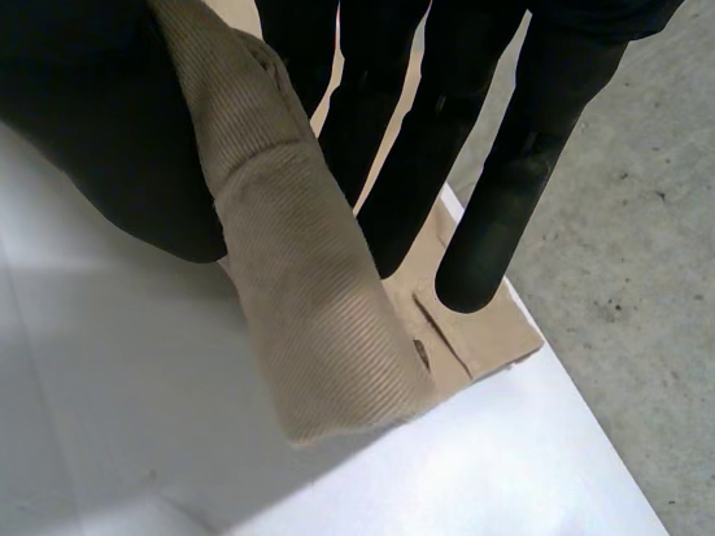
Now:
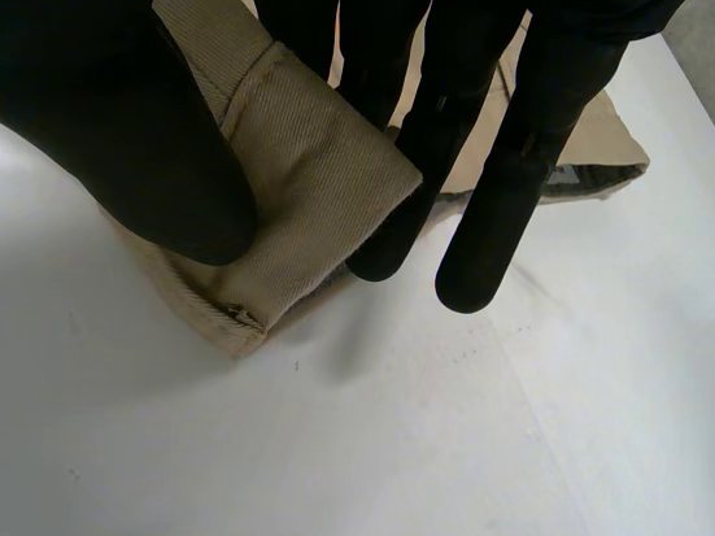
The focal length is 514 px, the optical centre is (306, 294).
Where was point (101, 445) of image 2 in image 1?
out of view
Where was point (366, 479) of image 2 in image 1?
out of view
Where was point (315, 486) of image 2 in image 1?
out of view
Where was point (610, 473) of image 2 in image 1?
out of view
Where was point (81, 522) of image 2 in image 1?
out of view
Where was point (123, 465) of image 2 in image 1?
out of view
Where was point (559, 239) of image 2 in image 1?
[319, 467]
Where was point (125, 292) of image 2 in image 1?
out of view
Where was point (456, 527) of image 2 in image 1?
out of view
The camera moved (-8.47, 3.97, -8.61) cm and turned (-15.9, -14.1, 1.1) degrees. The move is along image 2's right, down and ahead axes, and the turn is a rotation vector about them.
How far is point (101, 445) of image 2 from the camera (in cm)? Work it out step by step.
Match in image 1: out of view, so can't triangulate
Depth ≈ 12.5 cm
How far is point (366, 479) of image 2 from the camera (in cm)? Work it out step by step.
Match in image 1: out of view, so can't triangulate
Depth ≈ 15.9 cm
